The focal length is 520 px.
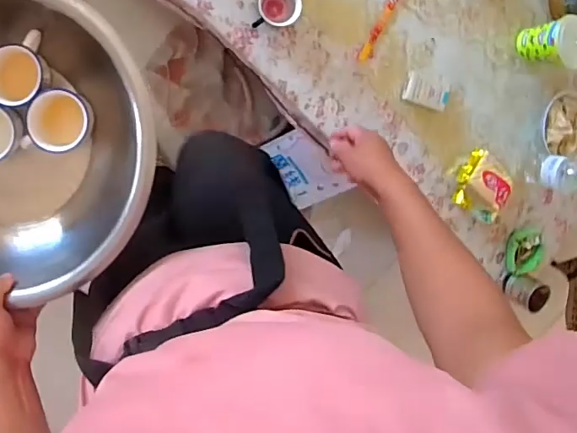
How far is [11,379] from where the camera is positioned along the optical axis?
1.536 feet

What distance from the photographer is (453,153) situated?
100.0 cm

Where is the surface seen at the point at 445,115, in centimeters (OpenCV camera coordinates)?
(31.0, -18.1, 96.5)

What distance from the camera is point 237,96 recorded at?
1351 mm

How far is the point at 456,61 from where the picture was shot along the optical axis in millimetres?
948

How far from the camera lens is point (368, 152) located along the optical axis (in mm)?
640

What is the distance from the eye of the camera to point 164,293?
464 mm

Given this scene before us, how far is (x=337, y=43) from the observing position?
2.895 feet

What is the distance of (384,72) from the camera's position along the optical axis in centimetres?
91.8

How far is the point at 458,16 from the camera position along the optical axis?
0.931m

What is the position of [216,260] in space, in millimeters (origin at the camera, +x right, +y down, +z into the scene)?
(-67, 42, 494)

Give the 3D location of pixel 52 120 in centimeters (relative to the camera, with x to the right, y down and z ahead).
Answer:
(-27.7, -10.8, 55.7)
